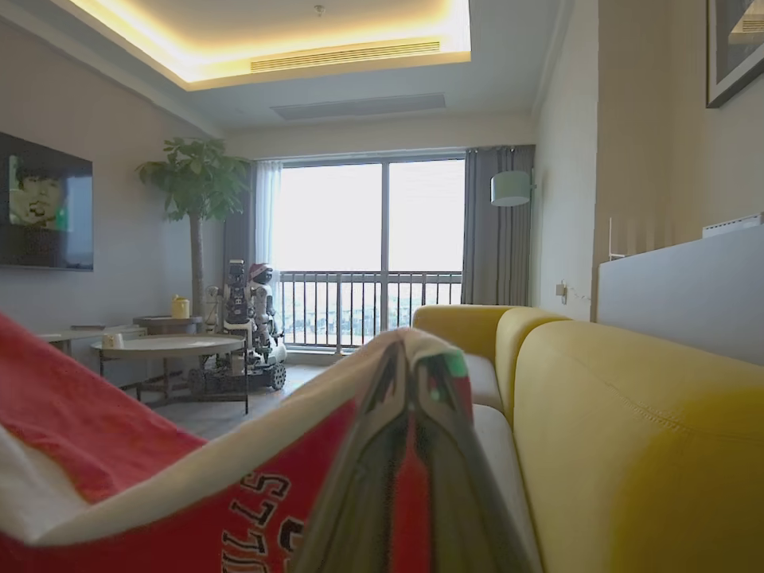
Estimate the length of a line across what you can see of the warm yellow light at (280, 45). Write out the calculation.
Actual size ~ 239.7 cm
Edge pixels: (120, 45), (469, 45)
Size in the image = 469 - 120 = 349 px
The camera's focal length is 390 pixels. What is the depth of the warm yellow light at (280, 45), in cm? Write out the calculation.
Distance = focal length * actual size / size in the image = 390 * 239.7 / 349 = 267.9 cm
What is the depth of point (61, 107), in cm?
241.0
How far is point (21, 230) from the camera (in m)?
2.148
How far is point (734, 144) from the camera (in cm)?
114.9
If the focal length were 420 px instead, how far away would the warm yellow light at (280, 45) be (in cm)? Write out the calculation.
Distance = focal length * actual size / size in the image = 420 * 239.7 / 349 = 288.5 cm
